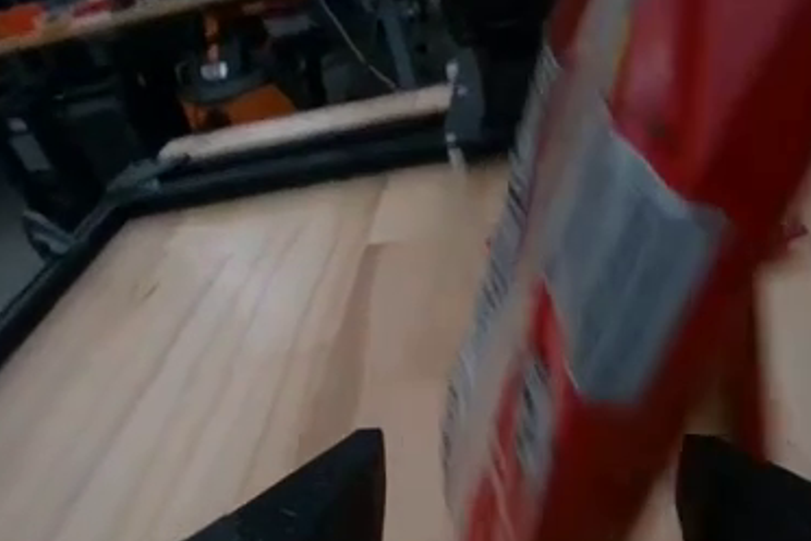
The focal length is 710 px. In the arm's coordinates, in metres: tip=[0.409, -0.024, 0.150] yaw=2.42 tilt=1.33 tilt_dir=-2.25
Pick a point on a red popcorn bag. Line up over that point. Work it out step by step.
Red popcorn bag: at (713, 35)
Going straight down, the gripper lands at: (543, 468)
Gap right in the picture ≈ 0.025 m
Gap up in the picture ≈ -0.009 m (measured parallel to the ground, though from here the point appears above the landing spot)
Picture right, in the arm's axes = (cos(yaw), sin(yaw)) = (cos(2.42), sin(2.42)) = (-0.751, 0.661)
Picture up, in the arm's axes = (-sin(yaw), cos(yaw)) = (-0.661, -0.751)
Move = gap right × picture right + gap up × picture up = 0.025 × (-0.751, 0.661) + (-0.009) × (-0.661, -0.751) = (-0.013, 0.023) m
New position = tip + move = (0.409, -0.024) + (-0.013, 0.023) = (0.396, -0.001) m
Distance to move = √((-0.013)² + 0.023²) = 0.026 m
Lined up before moving (within 0.02 m)? 0.026 ≥ 0.02, so no
